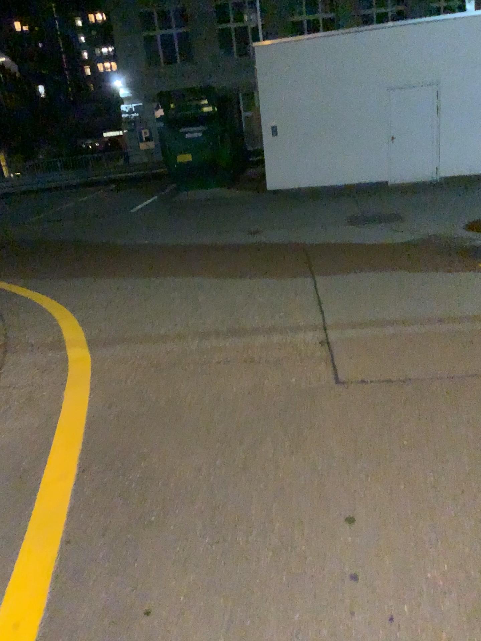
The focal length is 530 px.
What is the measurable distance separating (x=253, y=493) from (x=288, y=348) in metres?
1.55

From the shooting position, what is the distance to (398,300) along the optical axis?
441cm

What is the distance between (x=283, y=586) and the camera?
1.76 m

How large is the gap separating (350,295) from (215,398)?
2.09m

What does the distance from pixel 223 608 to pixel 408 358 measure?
6.66ft

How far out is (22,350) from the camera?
425 cm

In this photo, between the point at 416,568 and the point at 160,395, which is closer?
the point at 416,568

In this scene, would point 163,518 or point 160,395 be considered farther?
point 160,395

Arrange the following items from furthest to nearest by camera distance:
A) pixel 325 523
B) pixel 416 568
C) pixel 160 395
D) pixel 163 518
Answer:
pixel 160 395, pixel 163 518, pixel 325 523, pixel 416 568

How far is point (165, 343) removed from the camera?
4016 mm

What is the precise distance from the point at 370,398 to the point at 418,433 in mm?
413

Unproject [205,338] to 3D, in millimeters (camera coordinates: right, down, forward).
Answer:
(-256, 185, 4020)

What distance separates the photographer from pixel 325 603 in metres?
1.68

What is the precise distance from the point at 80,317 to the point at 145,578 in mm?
3312

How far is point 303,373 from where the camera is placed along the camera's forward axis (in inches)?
127

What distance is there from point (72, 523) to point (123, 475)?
32 centimetres

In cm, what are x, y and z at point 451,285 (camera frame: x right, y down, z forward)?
(184, -24, 465)

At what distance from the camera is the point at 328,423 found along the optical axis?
8.71ft

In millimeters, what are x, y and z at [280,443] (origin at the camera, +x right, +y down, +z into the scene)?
(196, 616, 2533)

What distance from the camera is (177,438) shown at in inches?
106

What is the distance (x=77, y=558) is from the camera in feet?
6.50

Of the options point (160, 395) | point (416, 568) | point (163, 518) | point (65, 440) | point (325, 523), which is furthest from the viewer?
point (160, 395)

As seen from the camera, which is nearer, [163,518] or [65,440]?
[163,518]
